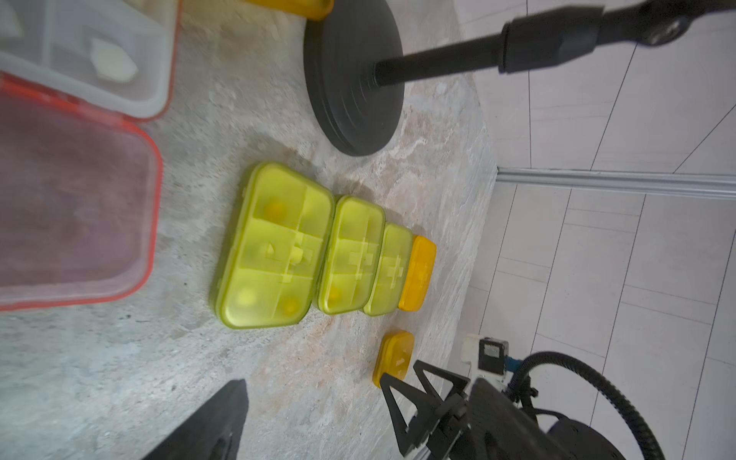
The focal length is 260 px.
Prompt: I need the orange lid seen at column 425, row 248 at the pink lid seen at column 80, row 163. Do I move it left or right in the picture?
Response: left

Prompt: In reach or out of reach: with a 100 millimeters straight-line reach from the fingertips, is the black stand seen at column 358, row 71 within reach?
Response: no

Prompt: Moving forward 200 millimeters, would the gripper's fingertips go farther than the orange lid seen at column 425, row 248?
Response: no

